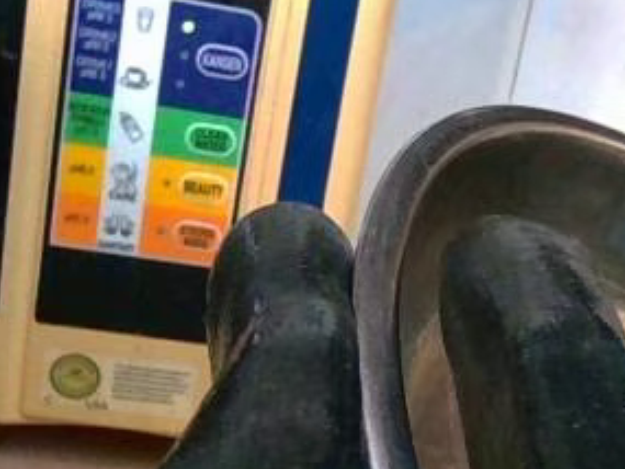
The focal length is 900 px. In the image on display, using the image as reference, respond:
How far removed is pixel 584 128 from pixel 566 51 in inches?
14.07

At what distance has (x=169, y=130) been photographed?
0.331m

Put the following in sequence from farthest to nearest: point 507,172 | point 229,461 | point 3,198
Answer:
point 3,198 → point 507,172 → point 229,461

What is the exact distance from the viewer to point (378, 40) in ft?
1.101

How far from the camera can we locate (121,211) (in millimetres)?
336

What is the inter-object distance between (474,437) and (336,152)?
258 mm

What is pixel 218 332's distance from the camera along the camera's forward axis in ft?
0.315

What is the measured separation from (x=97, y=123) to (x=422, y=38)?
231 mm

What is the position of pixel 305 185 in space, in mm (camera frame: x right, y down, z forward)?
(-2, -19, 341)

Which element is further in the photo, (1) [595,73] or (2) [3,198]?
(1) [595,73]

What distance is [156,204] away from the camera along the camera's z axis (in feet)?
1.104

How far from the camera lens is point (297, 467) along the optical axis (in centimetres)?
6.3

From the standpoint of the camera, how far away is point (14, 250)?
0.335m

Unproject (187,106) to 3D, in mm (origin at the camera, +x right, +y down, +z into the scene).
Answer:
(-46, -48, 330)

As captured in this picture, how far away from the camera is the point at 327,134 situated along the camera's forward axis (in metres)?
0.338

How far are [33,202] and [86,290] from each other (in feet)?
0.126

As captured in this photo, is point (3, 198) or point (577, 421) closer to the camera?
point (577, 421)

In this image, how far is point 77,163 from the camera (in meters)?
0.331

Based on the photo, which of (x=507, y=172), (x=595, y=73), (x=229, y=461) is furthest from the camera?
(x=595, y=73)

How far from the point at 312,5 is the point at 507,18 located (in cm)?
20.8

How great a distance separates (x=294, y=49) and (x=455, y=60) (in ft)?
0.637

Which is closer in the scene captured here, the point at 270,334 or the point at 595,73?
the point at 270,334

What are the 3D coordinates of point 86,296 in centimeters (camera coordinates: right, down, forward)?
(-8.6, 2.4, 34.1)
